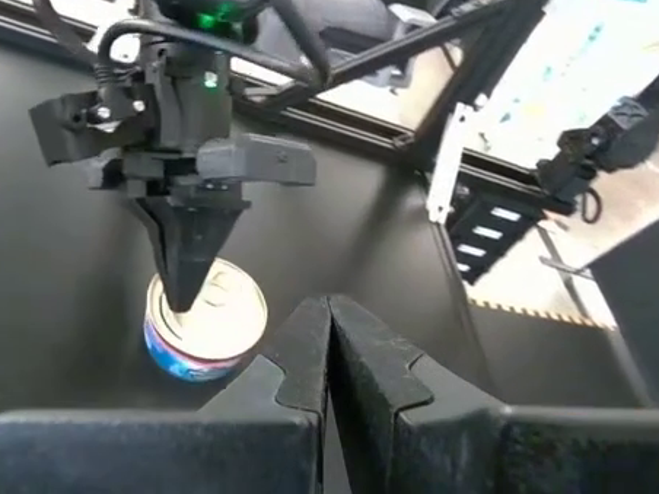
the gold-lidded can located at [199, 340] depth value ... 305mm
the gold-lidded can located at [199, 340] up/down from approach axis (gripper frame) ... 112mm down
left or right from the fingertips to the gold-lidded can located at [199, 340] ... left
